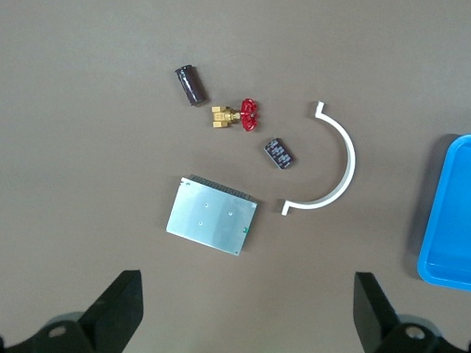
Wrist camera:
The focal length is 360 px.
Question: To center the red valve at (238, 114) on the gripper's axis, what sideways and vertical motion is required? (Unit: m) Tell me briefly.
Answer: Move 0.04m to the left and 0.09m up.

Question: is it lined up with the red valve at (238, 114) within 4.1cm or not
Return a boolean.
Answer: False

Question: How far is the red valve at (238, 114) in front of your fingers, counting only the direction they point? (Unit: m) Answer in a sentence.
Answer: Along the gripper's pointing direction, the red valve at (238, 114) lies ahead of the fingertips by 0.42m.

